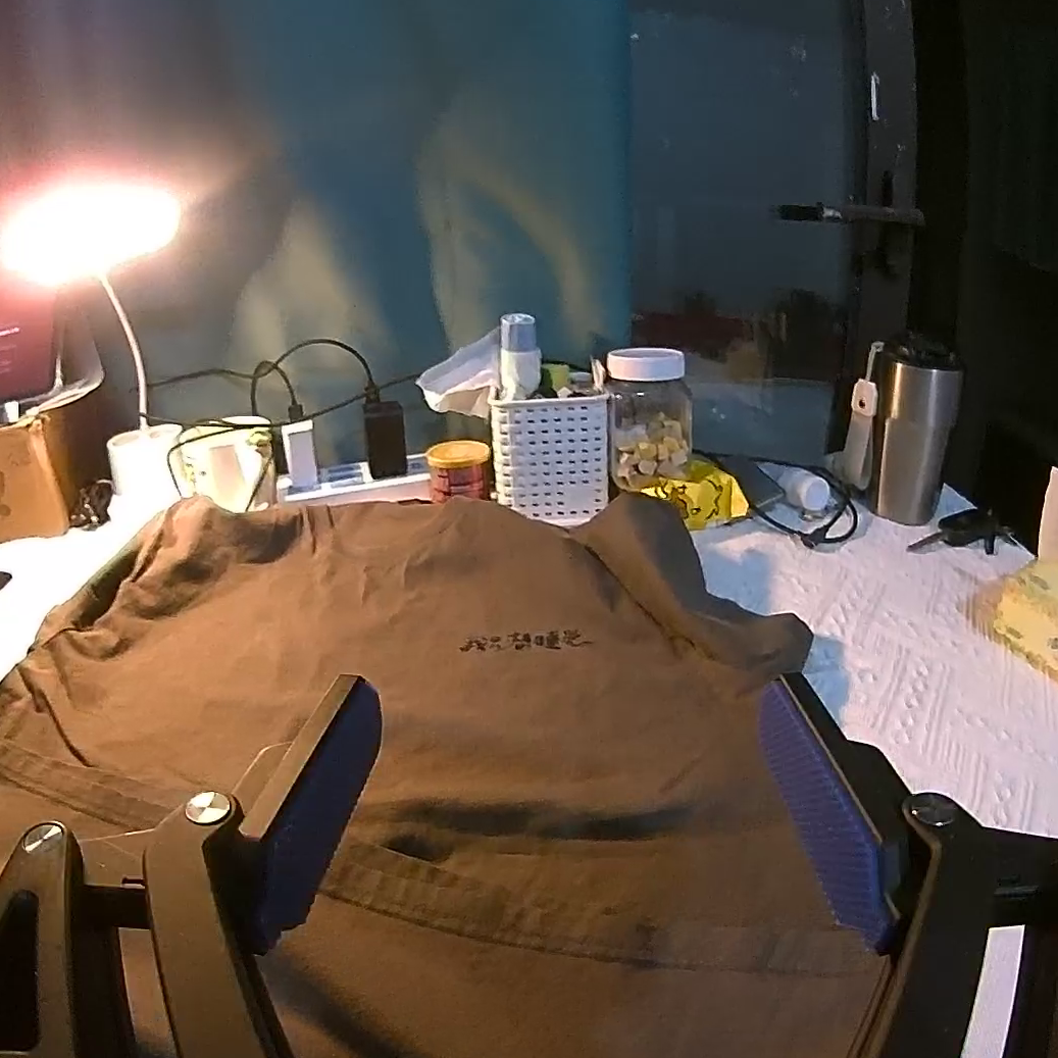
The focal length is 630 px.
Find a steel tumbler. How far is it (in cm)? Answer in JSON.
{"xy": [915, 429], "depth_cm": 49.4}
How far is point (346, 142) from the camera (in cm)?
45.9
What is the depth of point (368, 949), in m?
0.192
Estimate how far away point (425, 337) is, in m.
0.573
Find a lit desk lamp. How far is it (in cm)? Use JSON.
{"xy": [89, 224], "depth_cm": 38.4}
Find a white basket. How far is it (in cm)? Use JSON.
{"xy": [548, 454], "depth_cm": 52.1}
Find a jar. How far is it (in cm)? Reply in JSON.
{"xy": [650, 434], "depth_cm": 52.3}
